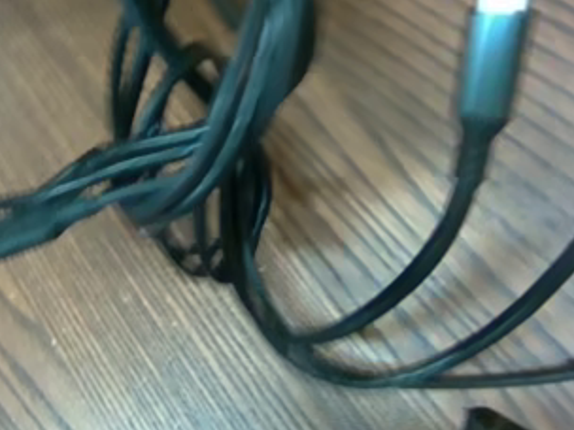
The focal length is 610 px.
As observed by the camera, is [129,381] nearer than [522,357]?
No

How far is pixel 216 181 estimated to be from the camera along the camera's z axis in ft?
0.502

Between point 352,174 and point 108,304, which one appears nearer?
point 352,174

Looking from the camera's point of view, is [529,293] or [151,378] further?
[151,378]

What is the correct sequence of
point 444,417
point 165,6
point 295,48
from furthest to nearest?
point 444,417, point 165,6, point 295,48

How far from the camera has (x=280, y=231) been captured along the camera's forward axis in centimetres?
23.6

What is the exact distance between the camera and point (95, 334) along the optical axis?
0.833 feet

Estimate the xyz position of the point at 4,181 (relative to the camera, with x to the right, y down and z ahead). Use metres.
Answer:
(-0.138, -0.016, 0.281)

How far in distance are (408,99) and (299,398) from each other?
115mm

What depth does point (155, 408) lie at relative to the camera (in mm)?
241

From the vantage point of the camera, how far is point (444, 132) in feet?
0.732

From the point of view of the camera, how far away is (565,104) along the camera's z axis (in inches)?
8.41

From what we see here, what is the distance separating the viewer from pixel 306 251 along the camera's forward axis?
23.2 cm

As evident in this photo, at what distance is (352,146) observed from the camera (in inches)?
9.14

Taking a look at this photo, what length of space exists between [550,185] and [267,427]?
0.416 ft

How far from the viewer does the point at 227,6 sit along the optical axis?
0.245m

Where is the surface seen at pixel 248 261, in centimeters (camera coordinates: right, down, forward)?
(-1.5, 1.7, 22.9)

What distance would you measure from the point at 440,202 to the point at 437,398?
2.58 inches

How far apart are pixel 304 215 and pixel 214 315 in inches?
2.07

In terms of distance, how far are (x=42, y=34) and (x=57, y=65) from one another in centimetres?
2.1

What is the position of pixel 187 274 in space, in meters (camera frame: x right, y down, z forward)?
(-0.040, 0.024, 0.244)

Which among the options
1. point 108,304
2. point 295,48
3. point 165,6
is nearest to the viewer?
point 295,48

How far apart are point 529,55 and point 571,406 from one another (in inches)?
4.44
